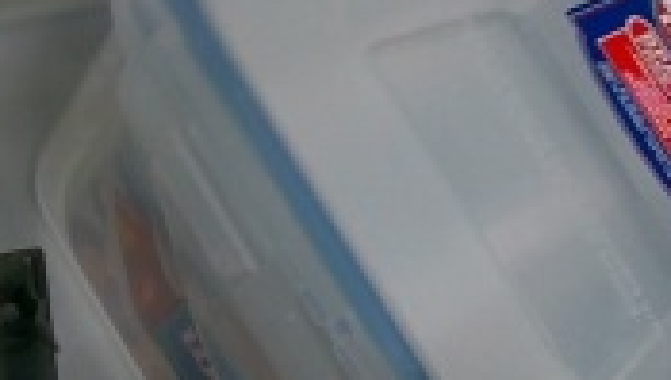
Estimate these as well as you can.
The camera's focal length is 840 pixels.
Of the container at <454, 247> and the surface at <93, 370>, nearest the camera position is the container at <454, 247>.
Of the surface at <569, 335> and the surface at <661, 232>, nearest the camera position is the surface at <569, 335>.
Of the surface at <354, 274> and the surface at <17, 101>, nearest the camera position is the surface at <354, 274>.
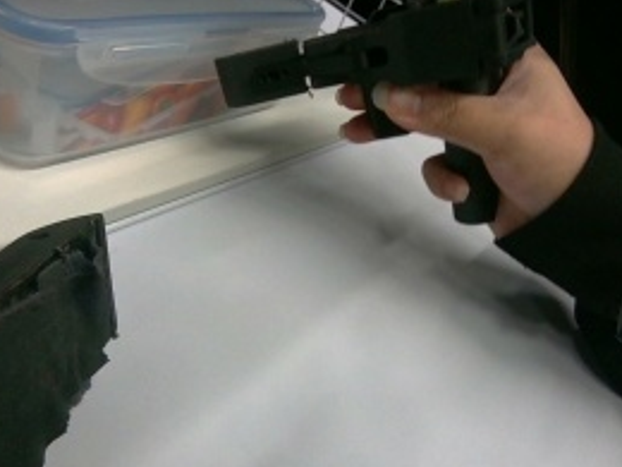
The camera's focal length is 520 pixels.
Of the surface at <479, 94> and the surface at <25, 408>, nearest the camera position is the surface at <25, 408>.
Of the surface at <149, 350> and the surface at <348, 144>, nearest the camera position is the surface at <149, 350>.
Of the surface at <137, 451> and the surface at <438, 429>, nearest the camera position is the surface at <137, 451>.
